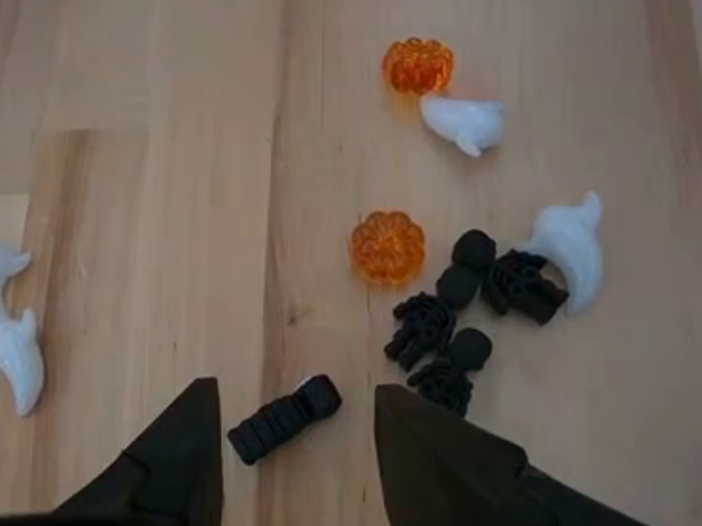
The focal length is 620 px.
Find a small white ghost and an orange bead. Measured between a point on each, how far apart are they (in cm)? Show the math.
Small white ghost: at (466, 122), depth ≈ 19.1 cm
Orange bead: at (386, 239), depth ≈ 18.9 cm
Gap in the image plane ≈ 4.5 cm
Depth gap = 19.1 - 18.9 = 0.2 cm
Distance = √(gap in the image plane² + depth gap²) = √(4.5² + 0.2²) = 4.5 cm
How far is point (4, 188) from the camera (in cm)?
23.2
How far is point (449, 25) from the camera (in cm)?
21.5
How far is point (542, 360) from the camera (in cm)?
17.8
